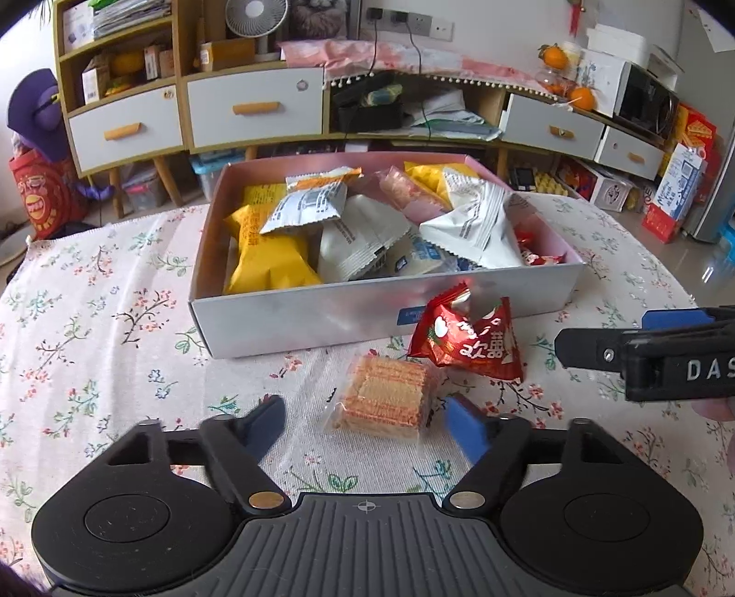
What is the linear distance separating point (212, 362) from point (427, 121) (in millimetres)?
939

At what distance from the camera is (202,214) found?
29.9 cm

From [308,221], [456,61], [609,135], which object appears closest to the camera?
[308,221]

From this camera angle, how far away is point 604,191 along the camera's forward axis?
1123 mm

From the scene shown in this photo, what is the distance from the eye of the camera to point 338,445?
15.9cm

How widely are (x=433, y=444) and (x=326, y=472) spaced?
54 millimetres

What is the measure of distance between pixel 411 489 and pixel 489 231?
15.7 centimetres

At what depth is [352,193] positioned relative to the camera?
0.702 ft

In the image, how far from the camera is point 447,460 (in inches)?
6.02

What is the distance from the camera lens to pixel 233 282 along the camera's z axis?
0.579ft

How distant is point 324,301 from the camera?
17.0 centimetres

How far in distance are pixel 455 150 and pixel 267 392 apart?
1.04 metres

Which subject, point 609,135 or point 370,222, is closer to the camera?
point 370,222

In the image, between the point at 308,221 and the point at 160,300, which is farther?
the point at 160,300

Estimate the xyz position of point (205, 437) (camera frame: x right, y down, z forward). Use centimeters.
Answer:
(-4.4, 3.3, 8.2)

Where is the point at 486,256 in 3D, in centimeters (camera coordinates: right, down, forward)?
(7.7, -4.0, 21.2)

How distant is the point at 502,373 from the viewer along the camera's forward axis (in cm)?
17.9

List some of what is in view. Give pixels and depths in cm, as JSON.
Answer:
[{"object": "red snack packet", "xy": [468, 340], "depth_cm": 16.7}, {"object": "white box", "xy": [321, 316], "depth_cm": 17.8}]
